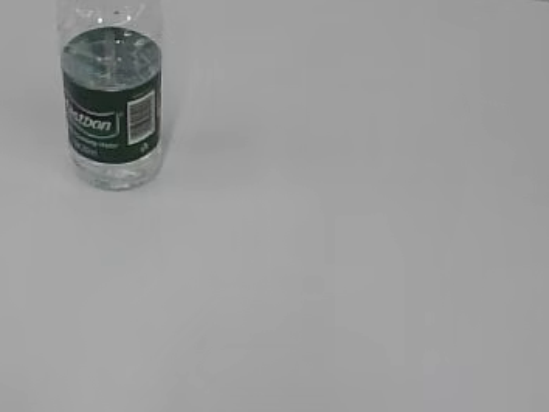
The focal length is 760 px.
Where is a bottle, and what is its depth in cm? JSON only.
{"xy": [110, 90], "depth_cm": 43.0}
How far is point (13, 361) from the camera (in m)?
0.405
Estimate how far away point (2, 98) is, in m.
0.541
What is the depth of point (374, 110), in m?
0.564
